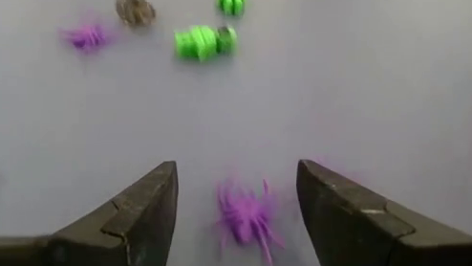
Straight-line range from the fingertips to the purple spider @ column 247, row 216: 2 cm.
